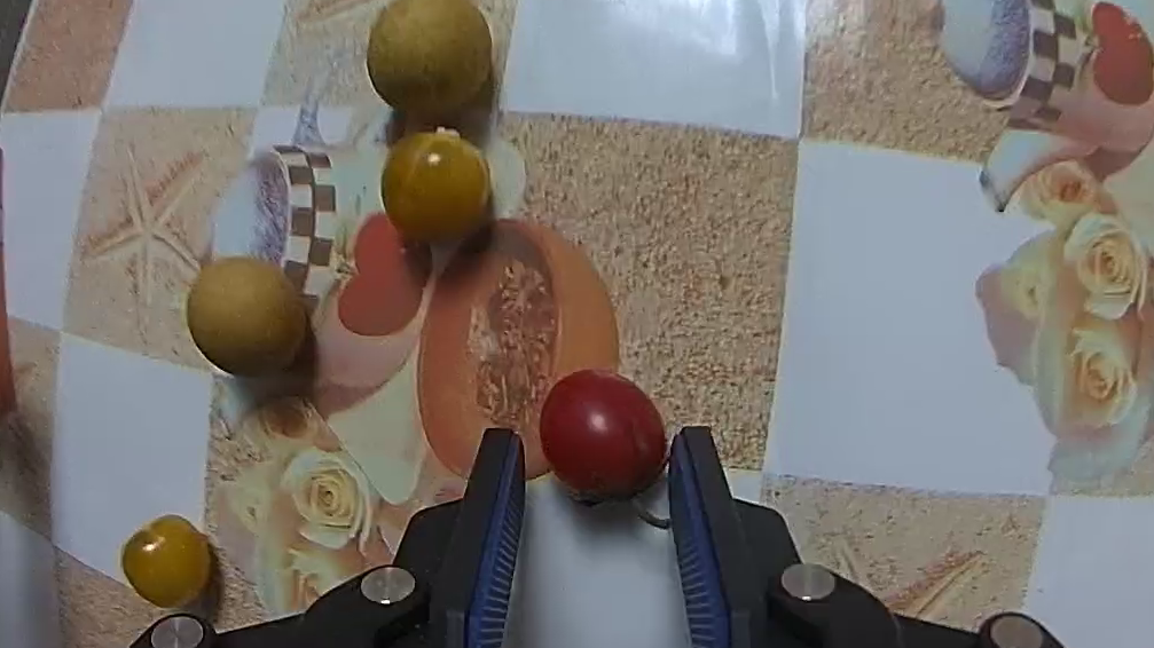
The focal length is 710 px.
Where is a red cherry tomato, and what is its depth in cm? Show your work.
Pixel: (599, 425)
Opposite edges: (592, 370), (612, 499)
Span in pixels = √((612 − 592)² + (499 − 370)²) = 131 px
Physical span ≈ 2.3 cm
Distance = focal length × physical span ÷ span in pixels = 710 × 2.3 ÷ 131 = 12.5 cm
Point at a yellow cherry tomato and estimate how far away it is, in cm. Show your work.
Pixel: (434, 182)
Opposite edges: (436, 131), (436, 242)
Span in pixels = 242 − 131 = 111 px
Physical span ≈ 2.1 cm
Distance = focal length × physical span ÷ span in pixels = 710 × 2.1 ÷ 111 = 13.4 cm
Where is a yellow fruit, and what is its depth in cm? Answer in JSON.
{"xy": [250, 316], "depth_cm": 12.7}
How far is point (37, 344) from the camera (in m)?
0.163
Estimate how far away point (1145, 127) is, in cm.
12.2
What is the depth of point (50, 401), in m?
0.160
